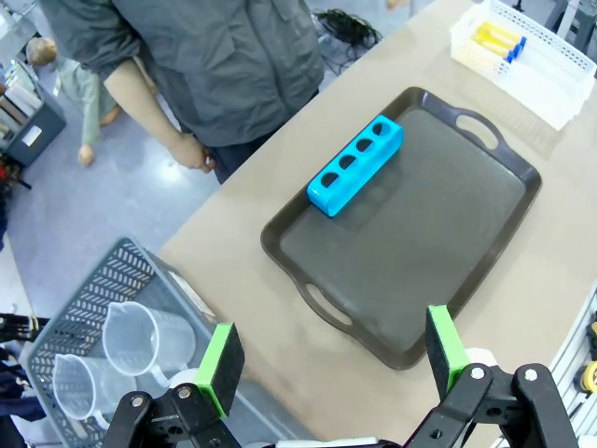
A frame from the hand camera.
How far back from the lens is the surface at column 202, row 316, in metres? Format: JSON
Answer:
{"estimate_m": 0.409}
Distance of the surface at column 208, row 26 from the lens, in metres? Format: JSON
Answer:
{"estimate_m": 0.464}
What distance separates the surface at column 244, row 435 from the camera, in metres? Format: JSON
Answer:
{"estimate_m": 0.418}
So how far away from us is the surface at column 565, row 369 in this picture, in metres? Format: JSON
Answer:
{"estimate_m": 0.477}
Range to the surface at column 313, row 141, in metres? Format: JSON
Answer:
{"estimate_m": 0.567}
How far away does the surface at column 340, row 310 sit from the point where this was shot, in metres? Format: JSON
Answer:
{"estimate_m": 0.461}
